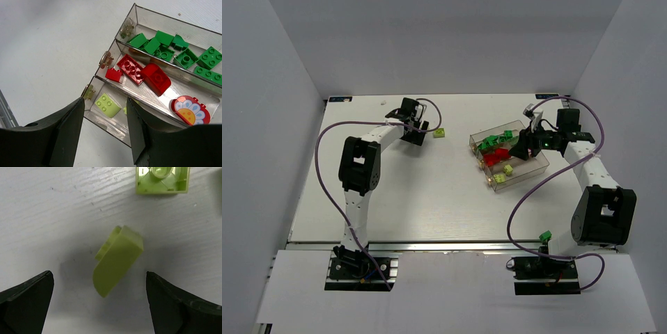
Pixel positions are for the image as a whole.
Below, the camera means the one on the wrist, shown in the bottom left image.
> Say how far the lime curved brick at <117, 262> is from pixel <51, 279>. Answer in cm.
5.9cm
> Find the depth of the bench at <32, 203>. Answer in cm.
15.0cm
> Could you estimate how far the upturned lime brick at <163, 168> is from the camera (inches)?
4.7in
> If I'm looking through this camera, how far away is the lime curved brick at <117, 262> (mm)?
120mm
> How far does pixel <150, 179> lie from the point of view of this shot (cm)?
12.2cm
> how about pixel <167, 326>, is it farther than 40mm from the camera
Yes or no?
yes
